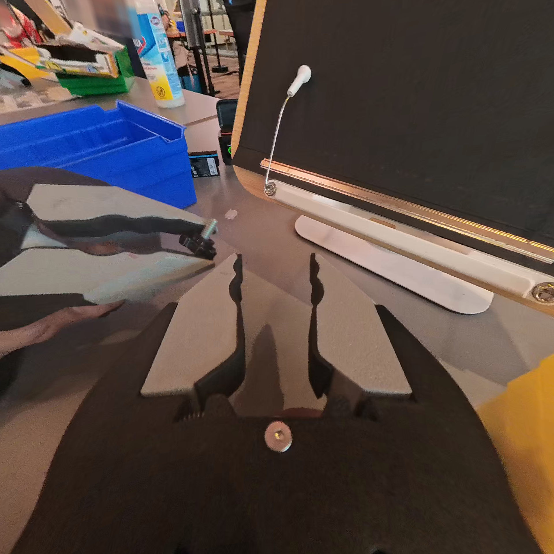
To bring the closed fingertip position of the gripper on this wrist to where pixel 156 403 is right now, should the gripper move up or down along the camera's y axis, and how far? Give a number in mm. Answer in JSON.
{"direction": "down", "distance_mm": 47}

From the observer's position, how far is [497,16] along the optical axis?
12.6cm

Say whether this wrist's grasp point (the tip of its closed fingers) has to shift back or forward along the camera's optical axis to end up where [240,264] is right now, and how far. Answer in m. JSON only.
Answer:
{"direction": "back", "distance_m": 0.029}

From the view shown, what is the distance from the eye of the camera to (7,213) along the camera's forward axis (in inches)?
4.91

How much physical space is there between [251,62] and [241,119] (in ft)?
0.15

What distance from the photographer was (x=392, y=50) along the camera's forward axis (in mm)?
152

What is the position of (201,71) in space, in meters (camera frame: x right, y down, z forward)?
(-1.100, -2.977, 3.375)

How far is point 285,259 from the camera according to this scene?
0.906 feet

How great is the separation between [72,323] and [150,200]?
180 mm

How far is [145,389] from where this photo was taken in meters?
0.06

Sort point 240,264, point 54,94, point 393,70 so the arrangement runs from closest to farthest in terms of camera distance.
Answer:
point 240,264 → point 393,70 → point 54,94

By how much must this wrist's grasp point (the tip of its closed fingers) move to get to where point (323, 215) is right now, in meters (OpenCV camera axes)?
(0.036, -0.034, 0.028)

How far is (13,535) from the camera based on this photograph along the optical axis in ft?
0.45

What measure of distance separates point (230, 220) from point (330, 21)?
0.22 m

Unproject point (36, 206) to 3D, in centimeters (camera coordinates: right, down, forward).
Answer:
(-13.1, -3.9, 12.7)

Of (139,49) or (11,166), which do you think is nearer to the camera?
(11,166)

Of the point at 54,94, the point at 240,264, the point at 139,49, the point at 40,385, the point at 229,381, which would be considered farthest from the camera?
the point at 54,94

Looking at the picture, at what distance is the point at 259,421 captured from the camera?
0.172 feet

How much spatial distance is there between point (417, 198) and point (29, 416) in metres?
0.33

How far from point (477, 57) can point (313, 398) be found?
24.0cm

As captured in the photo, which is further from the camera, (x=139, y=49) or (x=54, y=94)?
(x=54, y=94)

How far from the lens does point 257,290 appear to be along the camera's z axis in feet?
0.81

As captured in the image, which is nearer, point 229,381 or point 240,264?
point 229,381

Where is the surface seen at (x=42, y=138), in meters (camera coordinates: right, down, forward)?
(-0.347, -0.205, 0.344)

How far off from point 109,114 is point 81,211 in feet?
1.24

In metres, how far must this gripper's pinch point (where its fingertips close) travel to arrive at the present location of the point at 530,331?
0.24

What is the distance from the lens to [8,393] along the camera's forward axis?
0.19 m
